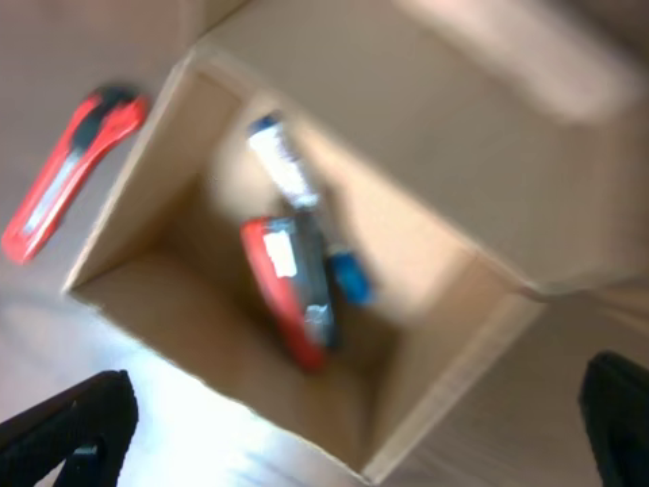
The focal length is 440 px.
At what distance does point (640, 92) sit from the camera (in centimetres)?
26.3

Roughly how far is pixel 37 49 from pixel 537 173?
1.062ft

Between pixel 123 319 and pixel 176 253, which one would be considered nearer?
pixel 123 319

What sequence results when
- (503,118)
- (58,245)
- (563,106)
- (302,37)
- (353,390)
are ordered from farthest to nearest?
(58,245) → (353,390) → (563,106) → (503,118) → (302,37)

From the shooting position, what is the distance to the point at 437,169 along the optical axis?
0.207 m

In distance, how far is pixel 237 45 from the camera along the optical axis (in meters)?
0.200

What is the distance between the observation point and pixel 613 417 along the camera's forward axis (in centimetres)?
8.2

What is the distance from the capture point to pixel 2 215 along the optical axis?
32.8 centimetres

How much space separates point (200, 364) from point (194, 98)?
0.456ft

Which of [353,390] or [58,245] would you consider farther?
[58,245]

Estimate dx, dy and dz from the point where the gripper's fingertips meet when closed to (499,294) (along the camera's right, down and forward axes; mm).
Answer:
(85, -9, 124)

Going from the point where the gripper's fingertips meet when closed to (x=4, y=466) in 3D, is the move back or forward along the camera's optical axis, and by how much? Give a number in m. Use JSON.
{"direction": "back", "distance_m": 0.032}

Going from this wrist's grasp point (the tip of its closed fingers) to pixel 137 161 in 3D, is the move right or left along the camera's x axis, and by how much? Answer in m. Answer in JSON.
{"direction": "left", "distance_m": 0.090}

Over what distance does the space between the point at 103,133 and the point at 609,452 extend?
1.036ft

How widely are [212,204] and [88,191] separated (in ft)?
0.296

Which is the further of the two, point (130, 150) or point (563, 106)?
point (130, 150)

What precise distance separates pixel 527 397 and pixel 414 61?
25.3cm

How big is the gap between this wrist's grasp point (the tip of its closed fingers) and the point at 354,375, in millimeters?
236

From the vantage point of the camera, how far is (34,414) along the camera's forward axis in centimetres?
7.2

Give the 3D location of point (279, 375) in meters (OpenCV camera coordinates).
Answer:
(-0.028, 0.082, 0.273)

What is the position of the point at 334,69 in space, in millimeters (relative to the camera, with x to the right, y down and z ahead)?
(5, -85, 215)

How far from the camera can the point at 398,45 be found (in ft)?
0.795

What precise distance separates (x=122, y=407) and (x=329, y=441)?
0.174m

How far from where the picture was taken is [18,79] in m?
0.301

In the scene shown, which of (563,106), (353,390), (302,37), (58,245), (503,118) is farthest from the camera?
(58,245)

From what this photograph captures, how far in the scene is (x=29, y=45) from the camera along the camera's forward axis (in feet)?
0.968

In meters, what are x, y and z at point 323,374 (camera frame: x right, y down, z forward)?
(0.000, 0.090, 0.302)
